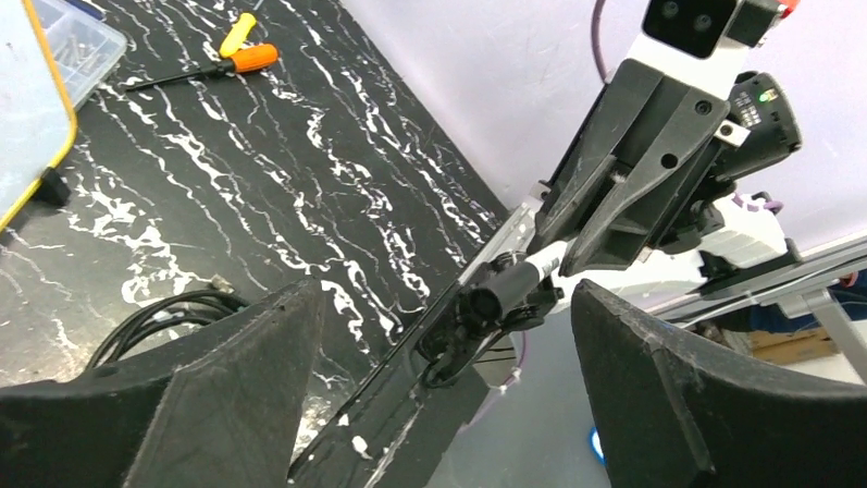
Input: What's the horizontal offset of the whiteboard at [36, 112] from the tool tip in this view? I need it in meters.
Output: Left: 0.308 m
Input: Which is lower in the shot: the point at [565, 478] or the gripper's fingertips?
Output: The point at [565, 478]
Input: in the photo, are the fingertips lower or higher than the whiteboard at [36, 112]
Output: Lower
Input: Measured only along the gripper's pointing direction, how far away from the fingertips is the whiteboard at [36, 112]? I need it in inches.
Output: 8.2 in
